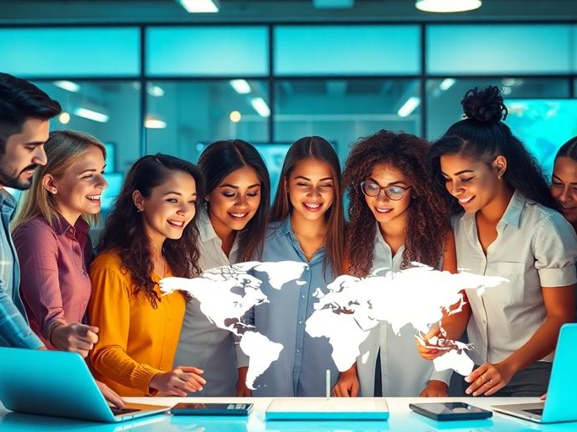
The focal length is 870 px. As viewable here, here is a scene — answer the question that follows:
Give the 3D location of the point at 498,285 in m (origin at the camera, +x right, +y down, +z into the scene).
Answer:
(0.66, 0.22, 2.73)

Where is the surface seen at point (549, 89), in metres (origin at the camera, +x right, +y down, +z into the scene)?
(2.34, -1.14, 7.72)

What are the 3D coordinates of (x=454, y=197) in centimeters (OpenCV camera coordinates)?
(56, -6, 293)

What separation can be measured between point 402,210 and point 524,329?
1.78ft

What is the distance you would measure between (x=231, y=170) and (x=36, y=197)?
63 cm

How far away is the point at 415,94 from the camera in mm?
7926

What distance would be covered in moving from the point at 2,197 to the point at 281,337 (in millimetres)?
1009

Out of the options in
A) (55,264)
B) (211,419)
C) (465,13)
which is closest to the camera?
(211,419)

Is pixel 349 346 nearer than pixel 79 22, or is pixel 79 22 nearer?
pixel 349 346

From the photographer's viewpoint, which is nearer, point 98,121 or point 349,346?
point 349,346

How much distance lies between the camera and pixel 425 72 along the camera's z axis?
25.4ft

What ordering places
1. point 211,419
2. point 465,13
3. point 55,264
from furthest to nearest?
point 465,13, point 55,264, point 211,419

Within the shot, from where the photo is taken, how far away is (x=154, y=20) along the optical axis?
26.1ft

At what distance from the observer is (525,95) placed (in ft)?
25.2

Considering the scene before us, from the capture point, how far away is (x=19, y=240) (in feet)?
8.50

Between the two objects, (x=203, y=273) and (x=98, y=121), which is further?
(x=98, y=121)

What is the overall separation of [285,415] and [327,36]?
607cm

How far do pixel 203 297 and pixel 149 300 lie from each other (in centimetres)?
16

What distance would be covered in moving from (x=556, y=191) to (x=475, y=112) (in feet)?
1.52

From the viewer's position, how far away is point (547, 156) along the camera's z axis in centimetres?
631

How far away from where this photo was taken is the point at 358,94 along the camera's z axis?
27.6ft

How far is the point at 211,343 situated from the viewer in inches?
114

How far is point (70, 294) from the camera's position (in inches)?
101
